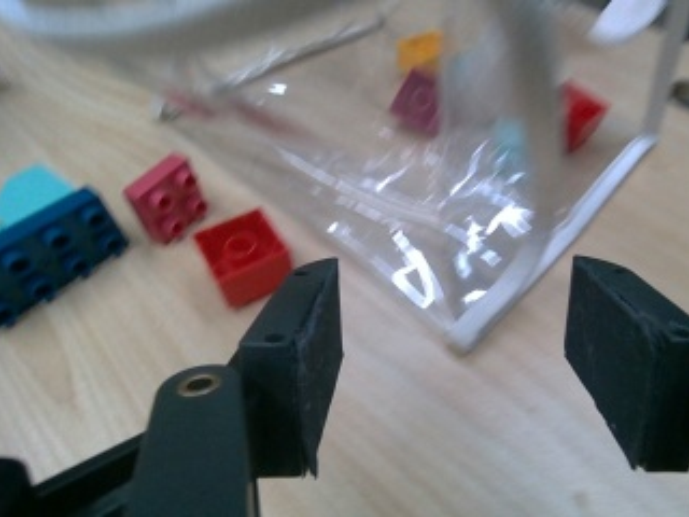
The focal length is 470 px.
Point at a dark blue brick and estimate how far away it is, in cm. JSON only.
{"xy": [50, 248], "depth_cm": 18.9}
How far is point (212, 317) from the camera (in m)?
0.196
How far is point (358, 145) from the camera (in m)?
0.278
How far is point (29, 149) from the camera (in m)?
0.269
